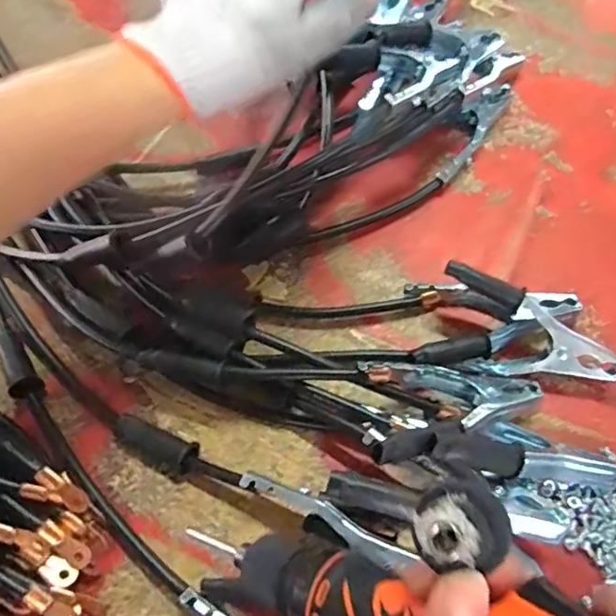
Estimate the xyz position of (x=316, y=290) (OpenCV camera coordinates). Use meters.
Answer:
(0.008, -0.014, 0.476)

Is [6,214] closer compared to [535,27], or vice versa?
[6,214]

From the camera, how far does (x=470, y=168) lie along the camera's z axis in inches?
21.08

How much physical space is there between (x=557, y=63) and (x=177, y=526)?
0.578m

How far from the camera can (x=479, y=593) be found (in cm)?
17.5

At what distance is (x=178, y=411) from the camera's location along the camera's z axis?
431mm

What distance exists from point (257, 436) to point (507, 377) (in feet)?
0.620

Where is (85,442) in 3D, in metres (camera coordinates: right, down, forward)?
(-0.159, 0.098, 0.424)

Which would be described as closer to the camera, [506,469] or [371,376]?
[506,469]

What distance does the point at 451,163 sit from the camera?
20.37 inches

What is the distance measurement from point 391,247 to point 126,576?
320 millimetres

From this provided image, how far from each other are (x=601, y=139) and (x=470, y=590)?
51.3cm

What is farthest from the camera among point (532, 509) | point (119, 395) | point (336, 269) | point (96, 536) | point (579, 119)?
point (579, 119)

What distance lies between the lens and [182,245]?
0.404 metres

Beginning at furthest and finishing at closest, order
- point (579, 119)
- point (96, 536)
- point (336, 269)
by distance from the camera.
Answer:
point (579, 119) > point (336, 269) > point (96, 536)

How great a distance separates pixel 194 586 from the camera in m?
0.361

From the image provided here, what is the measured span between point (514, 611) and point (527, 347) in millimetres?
283

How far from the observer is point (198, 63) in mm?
309

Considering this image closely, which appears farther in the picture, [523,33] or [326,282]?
[523,33]

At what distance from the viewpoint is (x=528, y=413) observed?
41.6 centimetres

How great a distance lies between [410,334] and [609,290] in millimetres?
178

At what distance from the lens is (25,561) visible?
14.14 inches

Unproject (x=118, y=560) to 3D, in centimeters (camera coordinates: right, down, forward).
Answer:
(-12.4, 16.8, 38.3)
